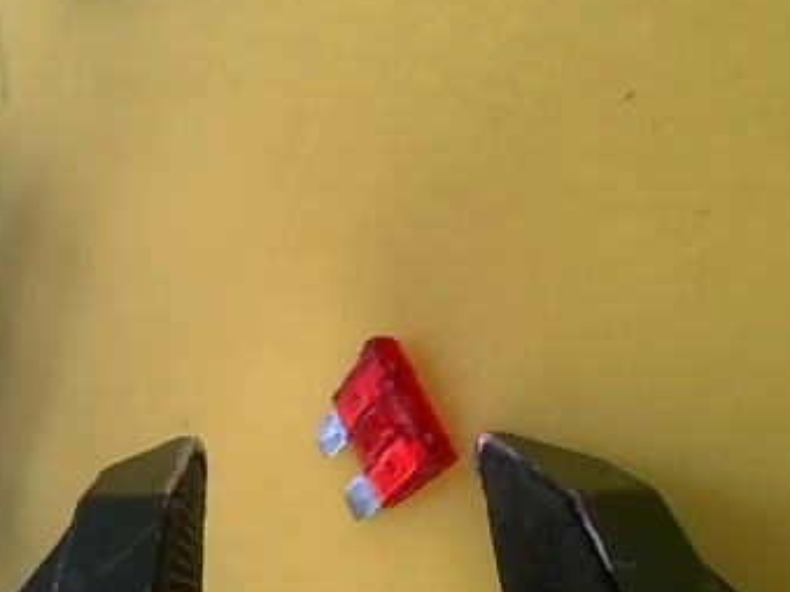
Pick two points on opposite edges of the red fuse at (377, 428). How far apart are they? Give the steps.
Actual size ≈ 1.9 cm
Endpoints: (350, 373), (411, 496)
Apparent size = sqrt((411 - 350)^2 + (496 - 373)^2) = 137 px
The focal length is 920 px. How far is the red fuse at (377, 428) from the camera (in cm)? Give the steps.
Depth = focal length * actual size / apparent size = 920 * 1.9 / 137 = 12.8 cm
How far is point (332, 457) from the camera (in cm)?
13.2
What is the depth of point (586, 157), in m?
0.10
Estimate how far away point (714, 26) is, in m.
0.09
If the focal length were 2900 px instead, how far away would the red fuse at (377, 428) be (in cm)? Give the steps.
Depth = focal length * actual size / apparent size = 2900 * 1.9 / 137 = 40.2 cm
